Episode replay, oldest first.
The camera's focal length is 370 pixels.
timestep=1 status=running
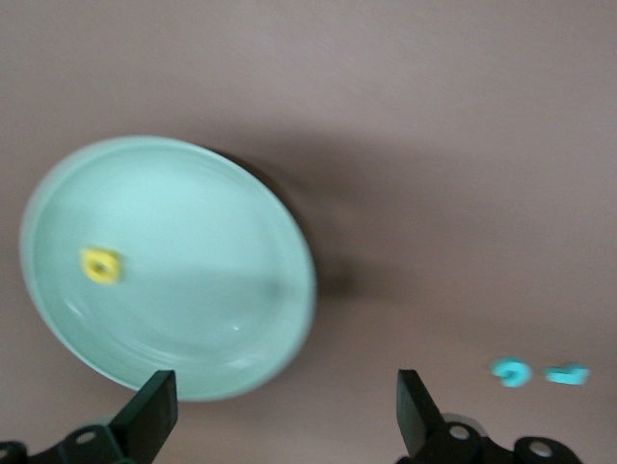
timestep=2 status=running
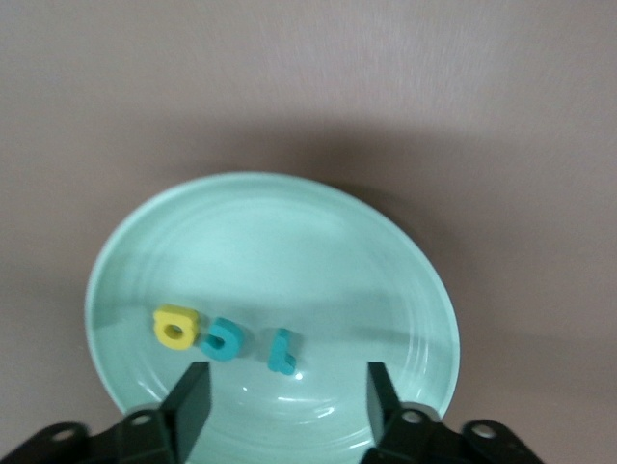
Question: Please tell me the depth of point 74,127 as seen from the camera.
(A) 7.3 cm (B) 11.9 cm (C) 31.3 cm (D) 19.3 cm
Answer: D

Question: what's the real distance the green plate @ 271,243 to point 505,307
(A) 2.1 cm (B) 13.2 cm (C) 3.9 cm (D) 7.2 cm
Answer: B

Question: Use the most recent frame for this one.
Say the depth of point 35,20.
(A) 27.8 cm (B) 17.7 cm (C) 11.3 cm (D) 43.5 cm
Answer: B

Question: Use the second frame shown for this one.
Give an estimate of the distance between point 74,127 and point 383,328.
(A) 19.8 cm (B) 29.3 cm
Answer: A

